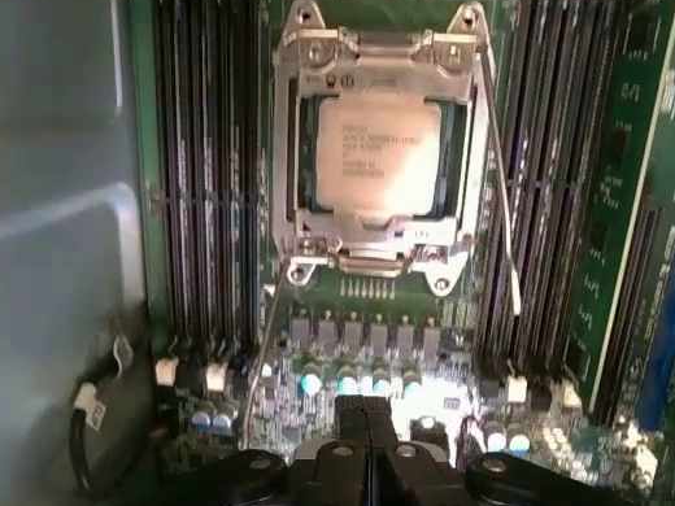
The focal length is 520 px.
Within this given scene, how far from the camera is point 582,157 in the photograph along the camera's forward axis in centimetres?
18.0

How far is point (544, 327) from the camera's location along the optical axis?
19.9 cm

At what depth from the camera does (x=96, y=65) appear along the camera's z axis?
165 mm

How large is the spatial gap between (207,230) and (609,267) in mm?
143

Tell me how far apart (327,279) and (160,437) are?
0.355ft

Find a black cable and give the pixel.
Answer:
(79, 446)

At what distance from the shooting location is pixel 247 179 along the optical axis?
191mm

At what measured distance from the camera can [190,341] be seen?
21.0cm

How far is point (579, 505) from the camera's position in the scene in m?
0.096

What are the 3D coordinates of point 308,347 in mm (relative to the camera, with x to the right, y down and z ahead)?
(-12, 39, 210)

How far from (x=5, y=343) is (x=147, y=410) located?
0.310 feet

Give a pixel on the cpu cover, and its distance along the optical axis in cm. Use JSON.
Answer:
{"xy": [374, 64], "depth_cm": 17.3}

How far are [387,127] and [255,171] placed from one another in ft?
0.168

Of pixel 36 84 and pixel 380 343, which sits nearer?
pixel 36 84

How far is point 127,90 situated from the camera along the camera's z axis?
0.182 meters

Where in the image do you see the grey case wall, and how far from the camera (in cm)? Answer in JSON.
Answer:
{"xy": [12, 200], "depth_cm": 13.1}

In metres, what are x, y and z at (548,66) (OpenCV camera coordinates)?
(0.070, -0.062, 0.172)

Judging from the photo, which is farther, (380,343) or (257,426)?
(257,426)

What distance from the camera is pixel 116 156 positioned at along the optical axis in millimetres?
181

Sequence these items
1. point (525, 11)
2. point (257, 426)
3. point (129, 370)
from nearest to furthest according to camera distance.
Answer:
1. point (525, 11)
2. point (129, 370)
3. point (257, 426)
